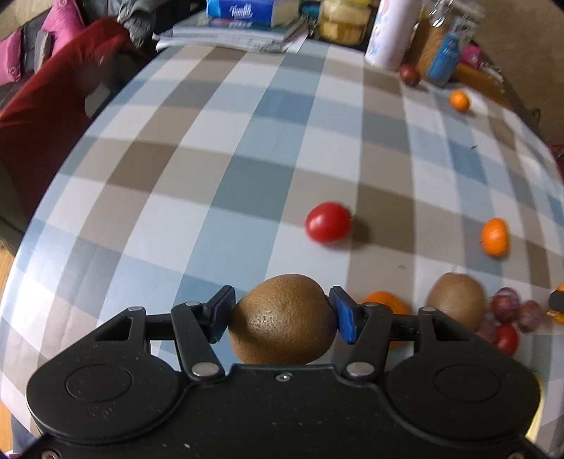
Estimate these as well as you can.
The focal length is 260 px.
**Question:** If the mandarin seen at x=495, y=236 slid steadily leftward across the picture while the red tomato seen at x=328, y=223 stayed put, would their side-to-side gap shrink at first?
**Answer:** Yes.

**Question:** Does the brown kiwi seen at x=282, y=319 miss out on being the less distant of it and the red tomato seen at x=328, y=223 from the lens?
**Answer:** No.

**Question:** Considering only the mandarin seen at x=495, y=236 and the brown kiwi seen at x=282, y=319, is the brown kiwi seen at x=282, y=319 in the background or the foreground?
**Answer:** The foreground.

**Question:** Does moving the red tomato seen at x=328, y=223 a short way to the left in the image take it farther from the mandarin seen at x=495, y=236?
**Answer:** Yes.

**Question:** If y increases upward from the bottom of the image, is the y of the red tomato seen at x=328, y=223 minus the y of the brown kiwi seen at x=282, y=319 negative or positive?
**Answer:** Positive.

